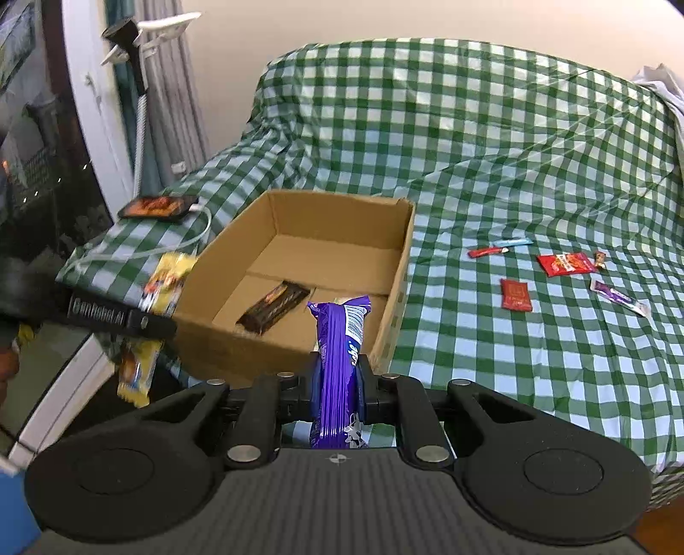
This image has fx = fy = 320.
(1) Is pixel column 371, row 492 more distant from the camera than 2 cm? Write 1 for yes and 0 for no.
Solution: 1
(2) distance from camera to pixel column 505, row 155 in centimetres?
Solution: Looks like 63.7 cm.
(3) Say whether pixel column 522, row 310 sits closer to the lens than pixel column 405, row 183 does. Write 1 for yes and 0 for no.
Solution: 1
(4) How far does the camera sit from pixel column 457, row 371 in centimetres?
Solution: About 40.7 cm.
